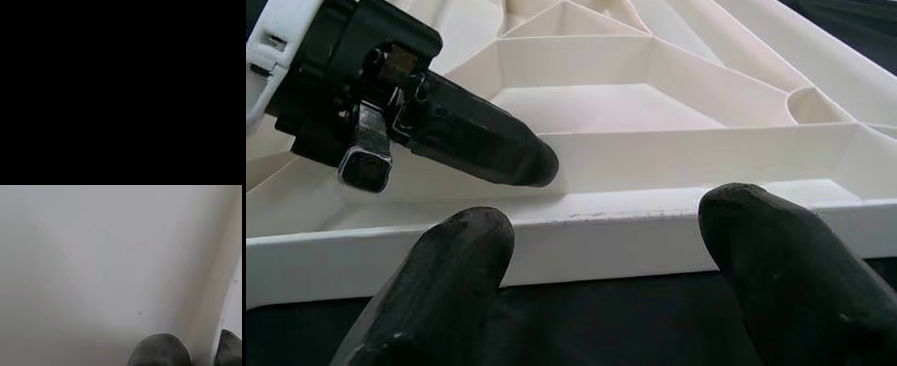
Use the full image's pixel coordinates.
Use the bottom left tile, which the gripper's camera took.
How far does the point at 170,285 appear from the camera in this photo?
135 millimetres

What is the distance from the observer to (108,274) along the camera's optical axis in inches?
5.34

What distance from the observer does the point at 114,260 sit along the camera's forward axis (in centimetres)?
13.9

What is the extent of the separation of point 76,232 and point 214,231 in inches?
2.14

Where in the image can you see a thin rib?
(226,279)

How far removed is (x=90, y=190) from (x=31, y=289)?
0.159ft

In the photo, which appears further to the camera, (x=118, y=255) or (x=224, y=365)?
(x=118, y=255)

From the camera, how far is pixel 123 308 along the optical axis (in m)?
0.130

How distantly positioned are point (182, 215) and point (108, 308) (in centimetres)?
5.2

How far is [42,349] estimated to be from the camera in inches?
4.63

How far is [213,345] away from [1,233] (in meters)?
0.087

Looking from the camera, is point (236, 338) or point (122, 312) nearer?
point (236, 338)

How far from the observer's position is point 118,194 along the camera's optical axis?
0.154 meters

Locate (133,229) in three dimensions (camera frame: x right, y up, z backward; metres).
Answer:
(0.005, 0.018, -0.147)

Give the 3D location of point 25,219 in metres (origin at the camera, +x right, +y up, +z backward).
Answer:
(-0.034, 0.020, -0.141)

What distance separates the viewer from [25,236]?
13.7 centimetres

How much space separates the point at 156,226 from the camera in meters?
0.150
